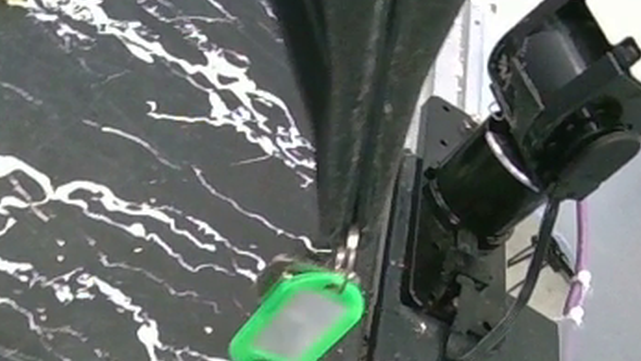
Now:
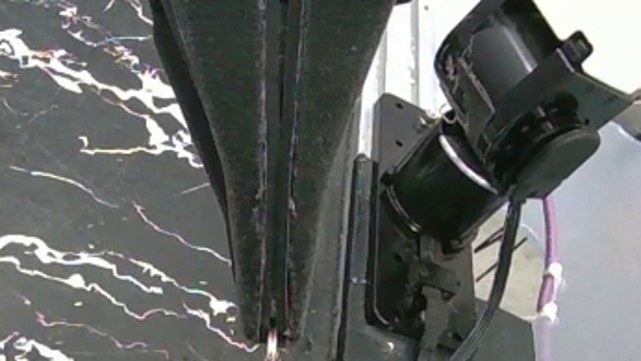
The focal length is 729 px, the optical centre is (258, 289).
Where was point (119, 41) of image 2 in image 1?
[189, 20]
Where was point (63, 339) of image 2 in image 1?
[122, 280]
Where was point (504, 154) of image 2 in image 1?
[548, 152]
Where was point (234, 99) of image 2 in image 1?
[352, 7]
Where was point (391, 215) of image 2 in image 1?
[432, 207]
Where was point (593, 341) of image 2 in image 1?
[616, 348]
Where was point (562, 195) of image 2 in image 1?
[595, 208]
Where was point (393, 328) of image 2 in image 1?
[427, 310]
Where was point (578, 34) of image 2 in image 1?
[629, 40]
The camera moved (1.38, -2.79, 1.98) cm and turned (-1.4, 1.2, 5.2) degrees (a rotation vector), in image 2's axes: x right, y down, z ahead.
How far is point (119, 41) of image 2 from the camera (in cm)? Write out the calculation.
Same point in image 1: (189, 20)
Lens distortion: small
With the camera's turn undone = (189, 20) rotated by (1.4, -1.2, -5.2) degrees = (148, 7)
Shift in y = 7 - 41 = -34 px
Pixels from centre = 7 - 289 = -282 px
Depth = (focal length × move down - pixels from centre × move ahead) / shift = (729 × (-2.79) - (-282) × 1.98) / (-34) = (-2033.91 - (-558.36)) / (-34) = -1475.55 / (-34) = 43.4 cm
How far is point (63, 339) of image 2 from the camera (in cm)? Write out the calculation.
Same point in image 1: (122, 280)
Lens distortion: small
With the camera's turn undone = (122, 280) rotated by (1.4, -1.2, -5.2) degrees = (105, 275)
Shift in y = 275 - 339 = -64 px
Pixels from centre = 275 - 289 = -14 px
Depth = (focal length × move down - pixels from centre × move ahead) / shift = (729 × (-2.79) - (-14) × 1.98) / (-64) = (-2033.91 - (-27.72)) / (-64) = -2006.19 / (-64) = 31.3 cm
